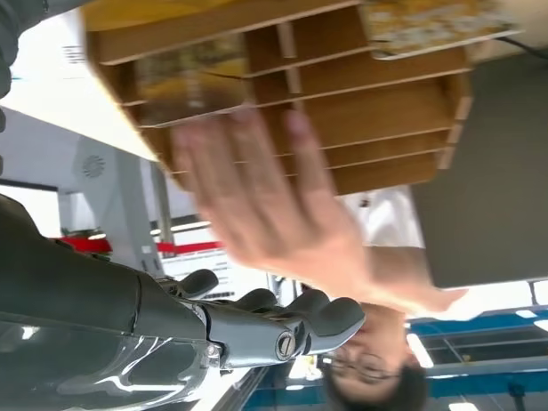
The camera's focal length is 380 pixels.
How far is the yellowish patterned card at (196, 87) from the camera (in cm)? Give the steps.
Actual size ≈ 3.8 cm
Endpoints: (185, 46), (203, 114)
Size in pixels = sqrt((203 - 185)^2 + (114 - 46)^2) = 70 px
Depth = focal length * actual size / size in pixels = 380 * 3.8 / 70 = 20.6 cm
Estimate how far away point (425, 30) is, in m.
0.171
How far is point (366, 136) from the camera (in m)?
0.278
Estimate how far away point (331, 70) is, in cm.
23.6
